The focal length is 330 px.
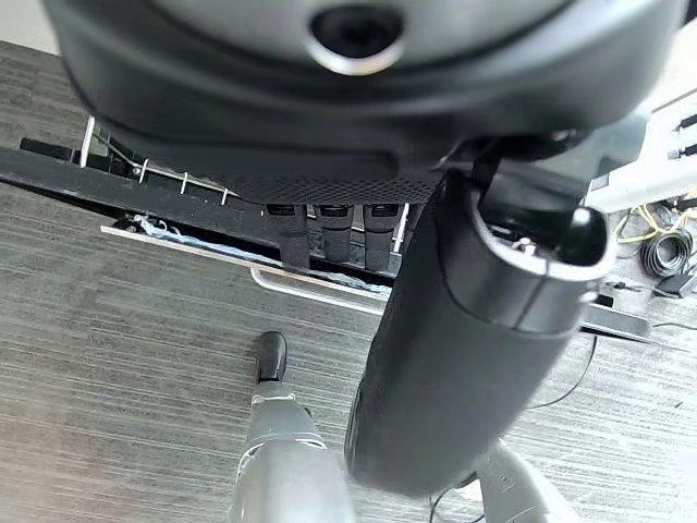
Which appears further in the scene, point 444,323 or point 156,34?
point 444,323

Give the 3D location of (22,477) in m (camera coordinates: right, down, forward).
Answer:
(-0.783, 0.467, 0.748)

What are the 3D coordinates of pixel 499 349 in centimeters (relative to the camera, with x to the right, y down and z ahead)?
(2.5, 1.4, 6.1)

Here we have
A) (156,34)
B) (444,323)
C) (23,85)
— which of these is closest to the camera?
(156,34)

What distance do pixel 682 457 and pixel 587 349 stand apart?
0.541 metres

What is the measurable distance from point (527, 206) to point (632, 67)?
2.2cm

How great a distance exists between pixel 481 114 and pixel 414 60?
0.013 meters

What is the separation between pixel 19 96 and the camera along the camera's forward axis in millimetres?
663

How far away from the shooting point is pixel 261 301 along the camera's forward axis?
2.577ft

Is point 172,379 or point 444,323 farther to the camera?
point 172,379

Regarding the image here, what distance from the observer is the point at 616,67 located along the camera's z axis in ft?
0.145

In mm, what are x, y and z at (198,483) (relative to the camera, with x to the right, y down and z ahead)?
(-398, 506, 810)

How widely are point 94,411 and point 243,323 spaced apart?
0.383 m

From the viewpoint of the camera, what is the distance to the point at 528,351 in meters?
0.060

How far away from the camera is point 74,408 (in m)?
0.750

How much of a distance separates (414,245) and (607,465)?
4.323 feet

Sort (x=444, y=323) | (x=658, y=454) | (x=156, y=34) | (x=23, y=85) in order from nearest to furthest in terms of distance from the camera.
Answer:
(x=156, y=34)
(x=444, y=323)
(x=23, y=85)
(x=658, y=454)

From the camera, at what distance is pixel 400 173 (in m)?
0.064

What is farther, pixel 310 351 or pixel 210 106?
pixel 310 351

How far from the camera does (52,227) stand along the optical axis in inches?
27.68

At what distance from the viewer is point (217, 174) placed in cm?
6.6

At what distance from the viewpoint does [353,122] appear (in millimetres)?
52

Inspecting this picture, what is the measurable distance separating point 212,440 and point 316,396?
264mm
